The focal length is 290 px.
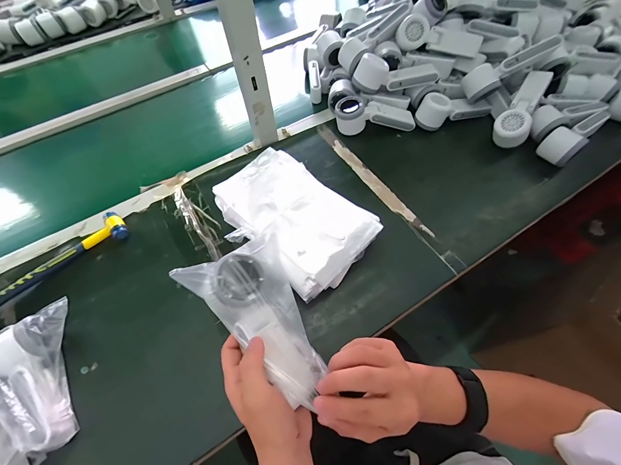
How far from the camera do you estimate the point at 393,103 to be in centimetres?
60.1

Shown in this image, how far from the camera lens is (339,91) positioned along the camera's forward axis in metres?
0.601

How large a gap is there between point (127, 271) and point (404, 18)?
2.297 feet

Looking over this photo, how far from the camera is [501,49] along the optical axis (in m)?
0.569

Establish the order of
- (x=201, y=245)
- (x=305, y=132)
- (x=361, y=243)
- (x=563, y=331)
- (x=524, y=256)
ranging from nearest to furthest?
1. (x=361, y=243)
2. (x=201, y=245)
3. (x=305, y=132)
4. (x=563, y=331)
5. (x=524, y=256)

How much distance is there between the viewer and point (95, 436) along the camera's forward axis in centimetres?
38.3

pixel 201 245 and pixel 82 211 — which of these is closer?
pixel 201 245

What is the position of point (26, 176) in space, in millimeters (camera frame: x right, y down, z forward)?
(-1356, -269, 1378)

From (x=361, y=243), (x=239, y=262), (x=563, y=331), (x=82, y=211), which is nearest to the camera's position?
(x=239, y=262)

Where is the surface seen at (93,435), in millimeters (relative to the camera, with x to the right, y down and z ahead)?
(-287, 270, 382)

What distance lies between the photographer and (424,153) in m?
0.594

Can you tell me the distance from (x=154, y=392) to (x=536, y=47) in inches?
33.35

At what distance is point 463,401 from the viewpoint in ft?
1.018

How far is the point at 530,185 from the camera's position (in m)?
0.522

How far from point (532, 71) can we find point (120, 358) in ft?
2.880

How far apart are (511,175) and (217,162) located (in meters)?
0.564

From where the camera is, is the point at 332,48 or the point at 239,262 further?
the point at 332,48

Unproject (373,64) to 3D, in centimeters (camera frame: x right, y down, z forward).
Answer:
(12.0, -32.2, 55.3)

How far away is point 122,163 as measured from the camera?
4.798ft

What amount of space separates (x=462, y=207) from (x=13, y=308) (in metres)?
0.742

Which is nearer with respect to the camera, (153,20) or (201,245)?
(201,245)

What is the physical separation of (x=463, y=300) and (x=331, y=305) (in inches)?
33.40

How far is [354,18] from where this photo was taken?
2.262 feet
